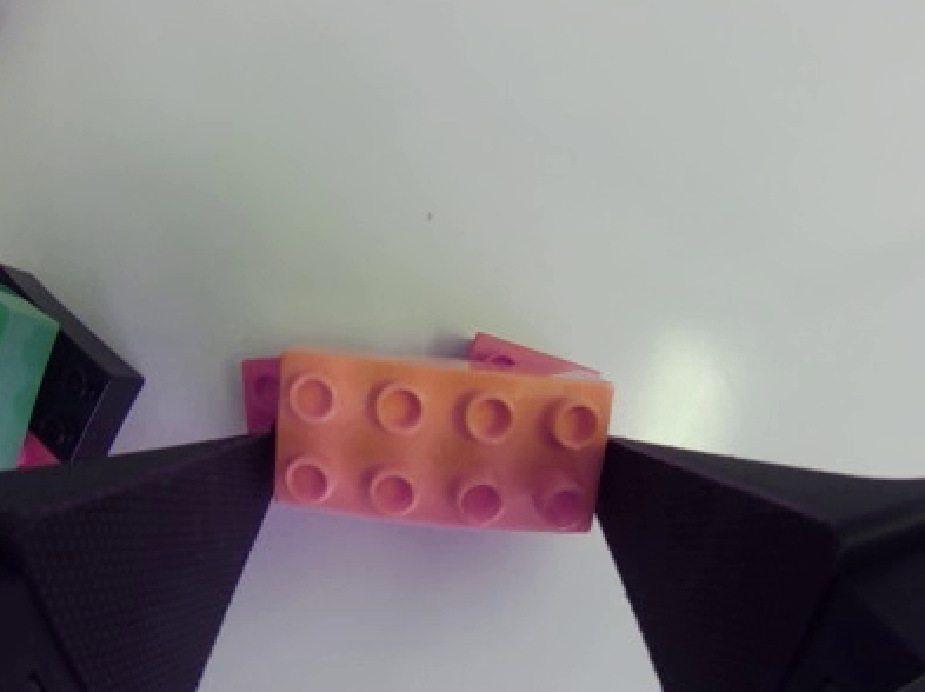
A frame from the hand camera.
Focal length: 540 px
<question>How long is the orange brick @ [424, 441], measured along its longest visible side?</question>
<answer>0.064 m end to end.</answer>
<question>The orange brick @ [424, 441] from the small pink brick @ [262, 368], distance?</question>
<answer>About 0.046 m.</answer>
